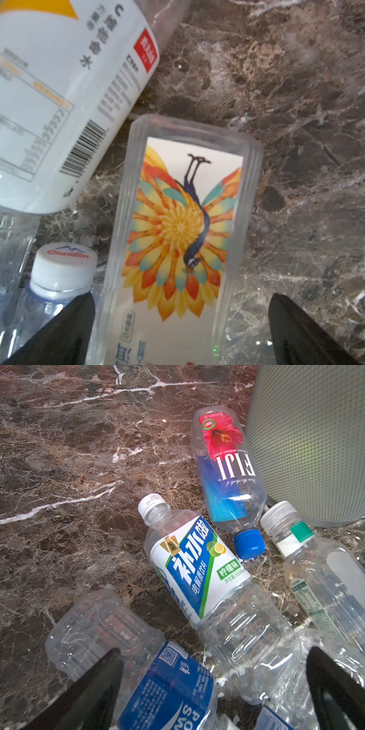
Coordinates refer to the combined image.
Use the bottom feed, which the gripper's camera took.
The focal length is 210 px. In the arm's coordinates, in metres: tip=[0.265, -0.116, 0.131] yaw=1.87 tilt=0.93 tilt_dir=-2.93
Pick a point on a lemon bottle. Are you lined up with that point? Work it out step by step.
Lemon bottle: at (201, 570)
Where the gripper would land if lowered straight down: (195, 654)
Error right in the image ≈ -0.001 m
Error up in the image ≈ 0.059 m
Image right, in the arm's axes = (cos(yaw), sin(yaw)) = (cos(1.87), sin(1.87)) = (-0.295, 0.956)
Image up, in the arm's axes = (-sin(yaw), cos(yaw)) = (-0.956, -0.295)
Move = error right · image right + error up · image up = -0.001 · (-0.295, 0.956) + 0.059 · (-0.956, -0.295) = (-0.056, -0.018) m
Goal = tip + move = (0.265, -0.116) + (-0.056, -0.018) = (0.209, -0.134) m
Length of the move = √((-0.056)² + (-0.018)²) = 0.059 m
Lined up (within 0.02 m)? 0.059 ≥ 0.02, so no
